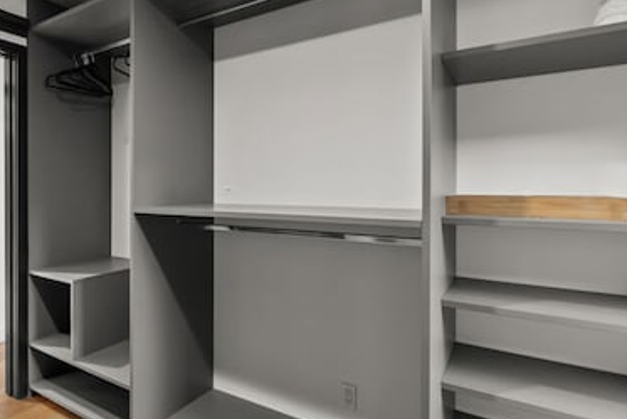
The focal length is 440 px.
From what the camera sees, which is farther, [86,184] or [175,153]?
[86,184]

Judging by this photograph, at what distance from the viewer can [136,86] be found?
5.91 ft

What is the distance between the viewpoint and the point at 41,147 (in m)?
2.27

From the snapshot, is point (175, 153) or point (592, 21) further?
point (175, 153)

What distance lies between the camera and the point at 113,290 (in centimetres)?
228

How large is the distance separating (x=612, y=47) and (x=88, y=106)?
99.2 inches

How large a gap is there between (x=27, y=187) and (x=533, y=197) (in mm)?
2380

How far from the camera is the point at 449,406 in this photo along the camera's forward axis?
1.56m

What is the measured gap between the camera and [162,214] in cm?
181

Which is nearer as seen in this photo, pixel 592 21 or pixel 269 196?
pixel 592 21

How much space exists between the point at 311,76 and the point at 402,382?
4.43 ft

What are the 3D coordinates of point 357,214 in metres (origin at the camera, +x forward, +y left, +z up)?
(1.49, -0.13, -0.02)

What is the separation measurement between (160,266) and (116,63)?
4.78 feet

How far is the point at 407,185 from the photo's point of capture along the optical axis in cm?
182

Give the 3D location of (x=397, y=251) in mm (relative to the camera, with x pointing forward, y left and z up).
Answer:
(1856, -316, -169)

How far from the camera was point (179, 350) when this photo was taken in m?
2.08

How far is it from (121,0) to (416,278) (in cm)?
180

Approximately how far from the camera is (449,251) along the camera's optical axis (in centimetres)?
152

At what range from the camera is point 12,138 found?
2189 millimetres

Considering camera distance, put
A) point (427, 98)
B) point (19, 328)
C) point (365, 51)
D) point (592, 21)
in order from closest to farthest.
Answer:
point (427, 98) → point (592, 21) → point (365, 51) → point (19, 328)

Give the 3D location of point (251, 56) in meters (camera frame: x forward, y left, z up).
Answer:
(2.14, 0.32, 0.76)

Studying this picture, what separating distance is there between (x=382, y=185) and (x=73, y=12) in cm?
176

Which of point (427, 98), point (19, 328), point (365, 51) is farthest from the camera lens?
point (19, 328)
